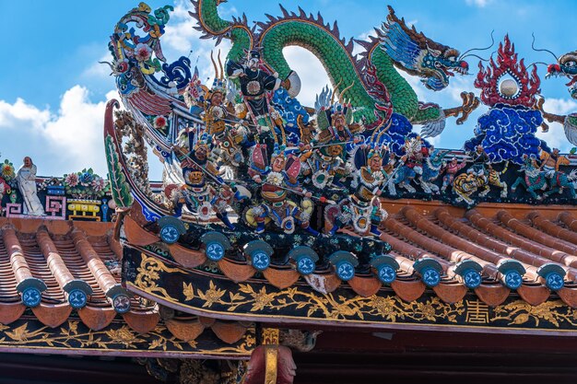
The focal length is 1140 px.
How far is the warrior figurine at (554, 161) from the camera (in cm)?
1069.5
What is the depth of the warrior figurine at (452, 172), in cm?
1048.4
